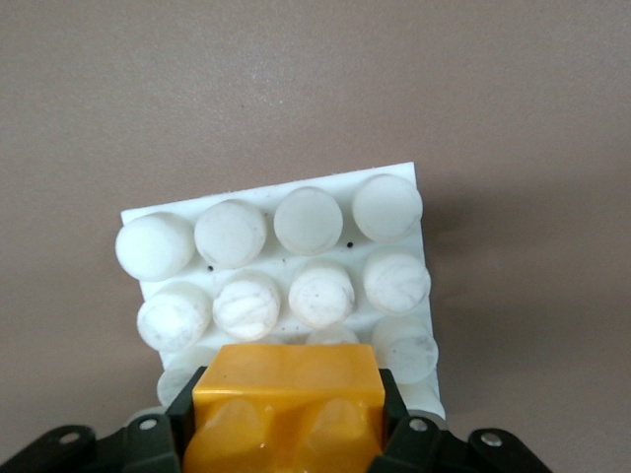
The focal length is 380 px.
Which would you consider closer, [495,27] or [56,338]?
[495,27]

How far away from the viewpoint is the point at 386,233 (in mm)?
151

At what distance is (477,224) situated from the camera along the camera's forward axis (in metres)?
0.171

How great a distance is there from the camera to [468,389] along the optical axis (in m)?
0.191

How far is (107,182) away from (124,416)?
0.116 meters

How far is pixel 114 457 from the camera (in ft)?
0.338

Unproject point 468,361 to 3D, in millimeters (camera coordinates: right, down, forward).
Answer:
(74, 60, 188)

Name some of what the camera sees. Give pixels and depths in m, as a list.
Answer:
- yellow block (288, 404): 0.114 m

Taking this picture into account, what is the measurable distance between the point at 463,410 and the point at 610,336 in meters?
0.081

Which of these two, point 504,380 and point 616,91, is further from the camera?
point 504,380

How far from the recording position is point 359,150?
0.531 ft

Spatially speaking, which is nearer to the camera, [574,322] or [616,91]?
[616,91]

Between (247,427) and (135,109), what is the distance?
0.424 ft

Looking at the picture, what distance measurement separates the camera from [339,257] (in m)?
0.167

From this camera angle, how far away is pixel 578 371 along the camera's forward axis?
191mm

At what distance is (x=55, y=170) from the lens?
161mm

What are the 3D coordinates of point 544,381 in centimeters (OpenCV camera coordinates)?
(11.5, 7.2, 19.2)

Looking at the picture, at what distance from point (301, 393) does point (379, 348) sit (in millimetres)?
50
